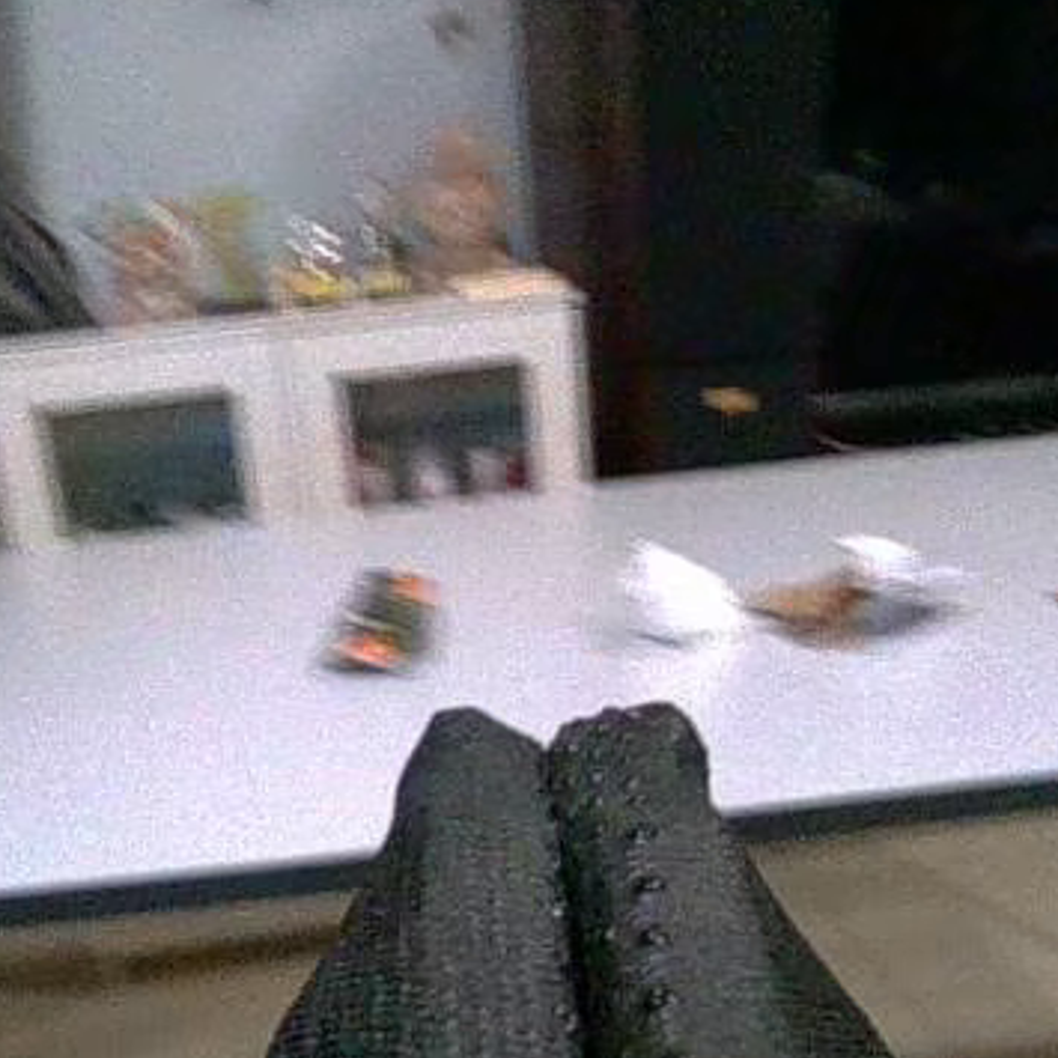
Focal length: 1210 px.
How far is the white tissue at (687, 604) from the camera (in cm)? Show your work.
Physical size ~ 7.2 cm
Opposite edges: (622, 578), (744, 627)
Apparent size = sqrt((744 - 622)**2 + (627 - 578)**2) = 131 px
Depth = focal length * physical size / apparent size = 1210 * 7.2 / 131 = 66.5 cm
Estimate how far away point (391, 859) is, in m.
0.08
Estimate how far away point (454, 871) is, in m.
0.07
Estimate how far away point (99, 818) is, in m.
0.51
